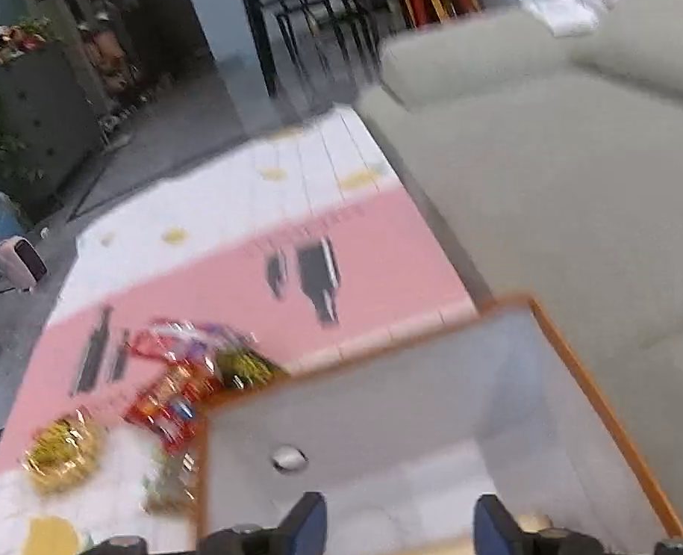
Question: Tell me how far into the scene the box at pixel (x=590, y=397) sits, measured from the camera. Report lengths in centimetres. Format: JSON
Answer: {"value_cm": 23.7}

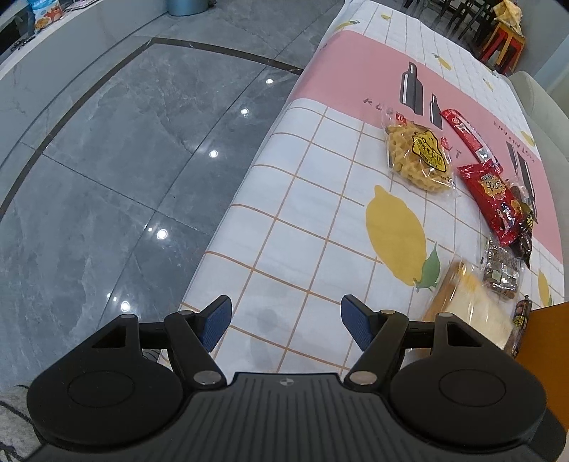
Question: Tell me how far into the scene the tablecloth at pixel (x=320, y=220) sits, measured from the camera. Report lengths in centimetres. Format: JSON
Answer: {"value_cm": 23.3}

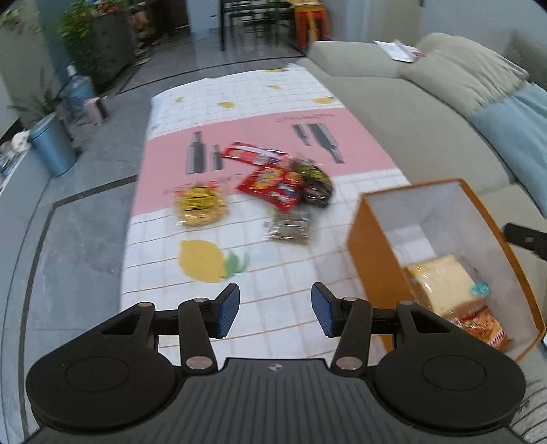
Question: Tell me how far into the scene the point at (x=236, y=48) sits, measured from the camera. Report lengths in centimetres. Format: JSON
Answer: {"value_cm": 256.0}

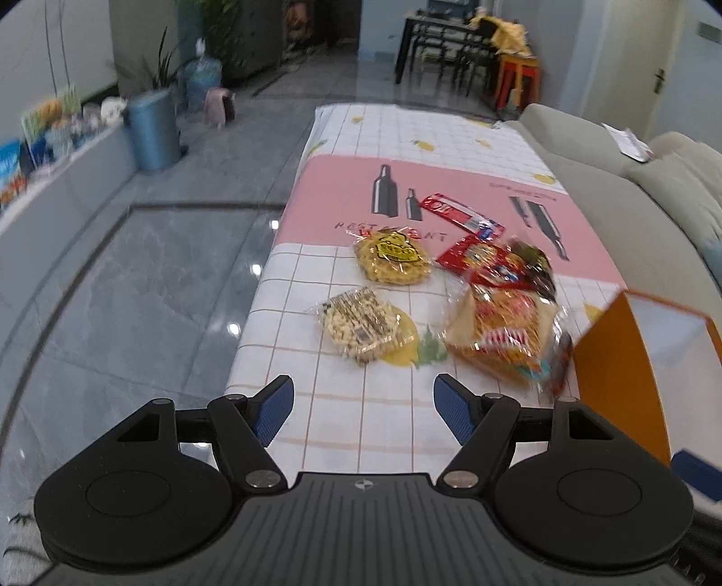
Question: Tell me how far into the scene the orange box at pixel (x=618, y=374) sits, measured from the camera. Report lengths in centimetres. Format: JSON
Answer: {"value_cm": 25.4}

